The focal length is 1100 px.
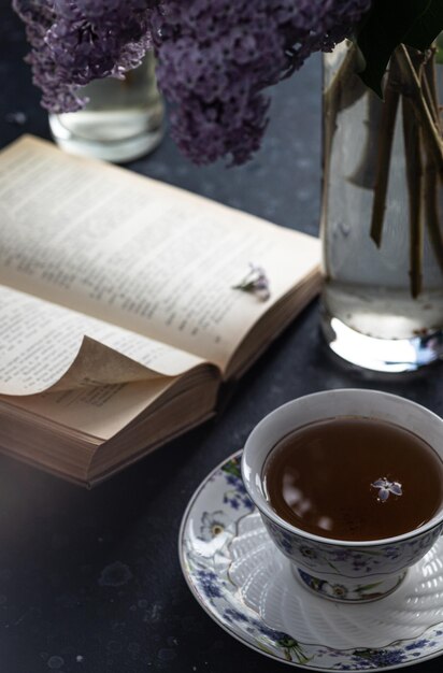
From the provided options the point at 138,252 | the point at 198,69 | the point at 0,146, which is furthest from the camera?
the point at 0,146

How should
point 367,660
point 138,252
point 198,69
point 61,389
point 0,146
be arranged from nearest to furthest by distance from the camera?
1. point 198,69
2. point 367,660
3. point 61,389
4. point 138,252
5. point 0,146

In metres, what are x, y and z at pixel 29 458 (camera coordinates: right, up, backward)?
(-0.14, -0.09, -0.80)

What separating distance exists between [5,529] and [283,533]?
8.9 inches

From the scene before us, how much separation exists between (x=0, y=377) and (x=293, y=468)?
0.23 metres

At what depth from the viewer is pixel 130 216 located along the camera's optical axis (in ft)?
3.44

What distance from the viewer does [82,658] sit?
2.27ft

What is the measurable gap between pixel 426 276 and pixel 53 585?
1.20 feet

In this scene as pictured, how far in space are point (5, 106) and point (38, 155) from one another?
211mm

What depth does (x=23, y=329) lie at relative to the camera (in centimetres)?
87

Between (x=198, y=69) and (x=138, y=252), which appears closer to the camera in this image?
(x=198, y=69)

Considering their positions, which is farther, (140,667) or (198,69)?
(140,667)

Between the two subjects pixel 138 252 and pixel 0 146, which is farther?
pixel 0 146

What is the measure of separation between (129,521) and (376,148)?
33cm

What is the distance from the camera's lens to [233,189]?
116 centimetres

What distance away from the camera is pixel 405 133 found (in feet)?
2.60

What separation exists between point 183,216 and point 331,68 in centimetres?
28

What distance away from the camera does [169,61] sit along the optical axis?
0.54 metres

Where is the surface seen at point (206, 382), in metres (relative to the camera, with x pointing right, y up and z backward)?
(-0.01, -0.04, -0.86)

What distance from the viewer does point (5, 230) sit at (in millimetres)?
1011

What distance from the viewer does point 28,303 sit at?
0.90 metres

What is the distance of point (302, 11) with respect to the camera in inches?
21.0

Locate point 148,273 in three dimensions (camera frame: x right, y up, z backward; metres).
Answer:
(-0.06, 0.06, -0.97)
